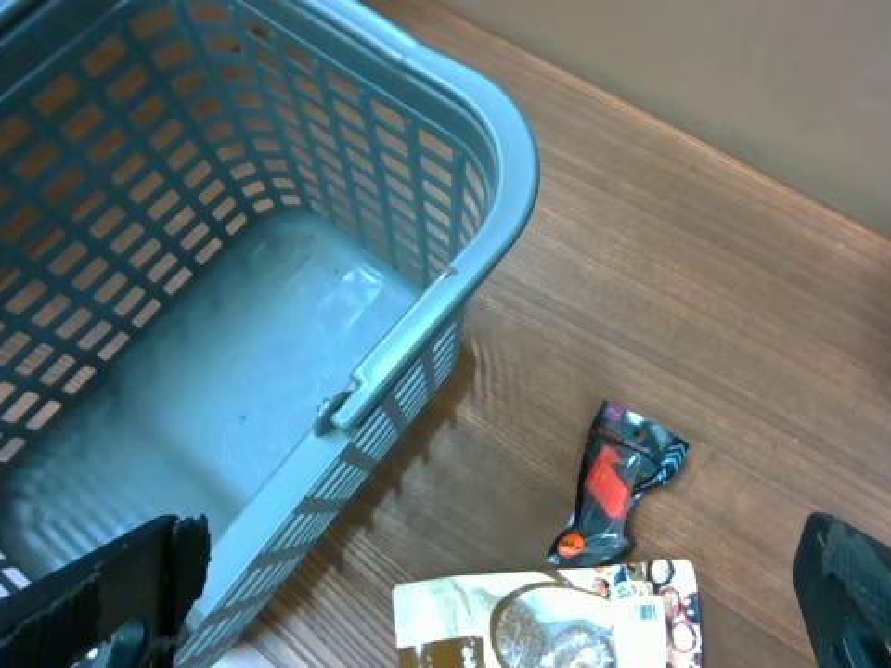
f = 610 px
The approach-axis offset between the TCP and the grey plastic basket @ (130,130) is 36.3 cm.
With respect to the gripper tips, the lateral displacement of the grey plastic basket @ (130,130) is 25.4 cm to the left.
